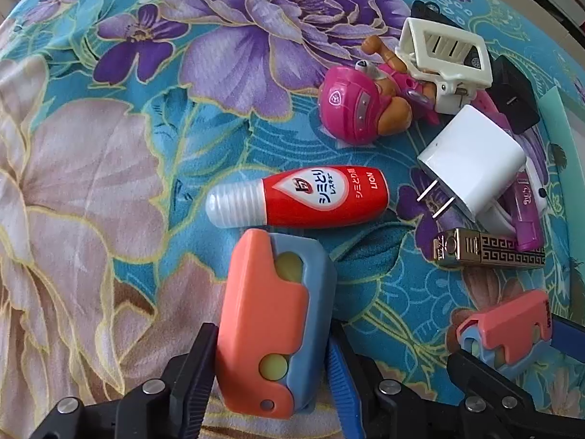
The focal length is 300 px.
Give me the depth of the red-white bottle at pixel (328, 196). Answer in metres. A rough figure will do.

Approximately 0.11 metres.

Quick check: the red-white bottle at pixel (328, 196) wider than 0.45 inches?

Yes.

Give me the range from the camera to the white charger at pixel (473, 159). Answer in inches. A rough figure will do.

Approximately 4 inches.

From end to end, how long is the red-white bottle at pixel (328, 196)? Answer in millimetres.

Approximately 75 millimetres.

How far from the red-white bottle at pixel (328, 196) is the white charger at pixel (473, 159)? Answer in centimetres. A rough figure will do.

Approximately 7 centimetres.

